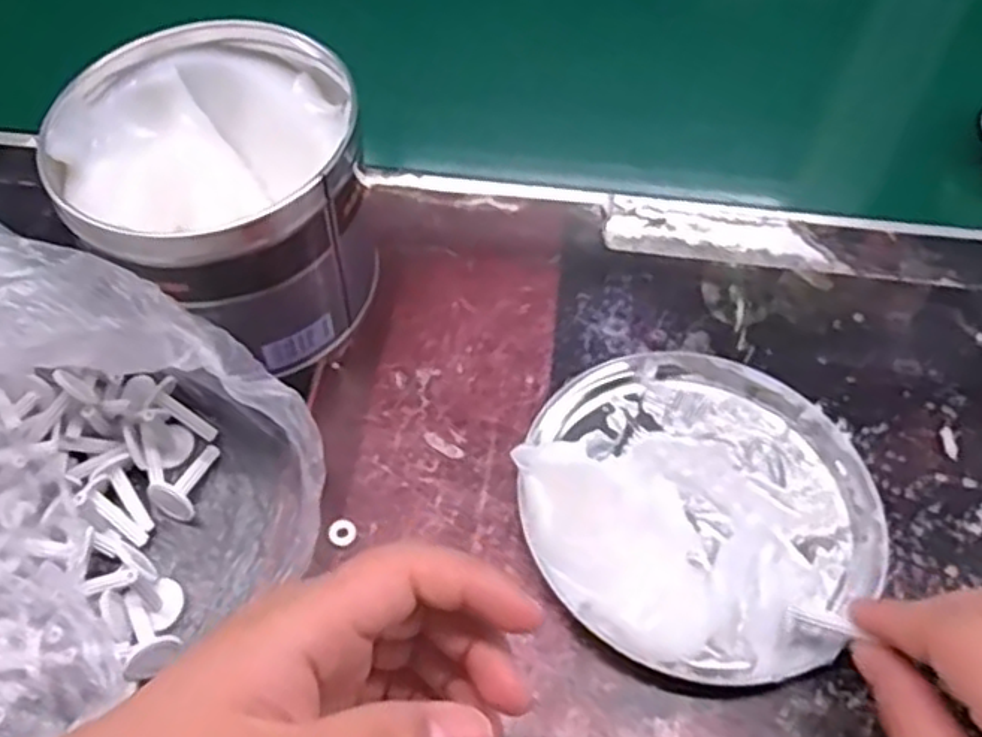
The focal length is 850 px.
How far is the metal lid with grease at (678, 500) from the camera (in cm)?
32.2
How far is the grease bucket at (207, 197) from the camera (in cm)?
38.1
